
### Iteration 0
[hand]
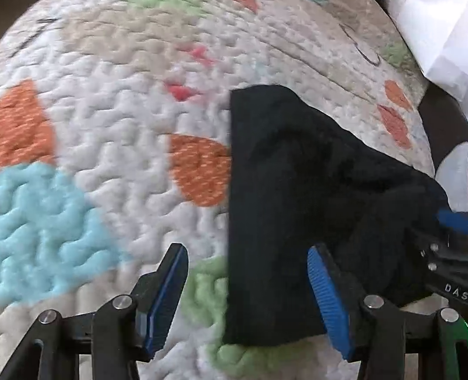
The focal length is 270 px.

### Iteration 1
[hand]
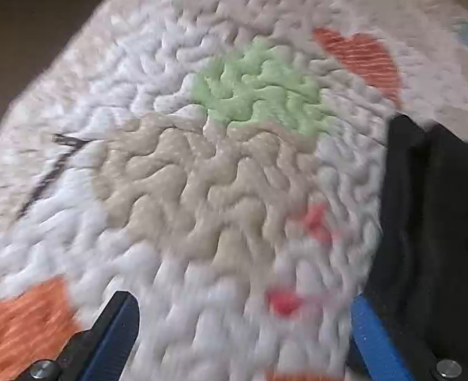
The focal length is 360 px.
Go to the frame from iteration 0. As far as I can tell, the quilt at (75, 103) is 153 millimetres from the camera.
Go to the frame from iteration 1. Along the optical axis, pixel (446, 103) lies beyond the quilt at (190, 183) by 108 millimetres.
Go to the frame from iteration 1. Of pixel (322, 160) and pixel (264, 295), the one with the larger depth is pixel (322, 160).
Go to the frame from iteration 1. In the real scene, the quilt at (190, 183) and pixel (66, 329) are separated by 103 millimetres, point to point.
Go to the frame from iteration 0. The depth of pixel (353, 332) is 63 millimetres.
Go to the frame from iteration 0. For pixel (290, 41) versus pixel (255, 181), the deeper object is pixel (290, 41).
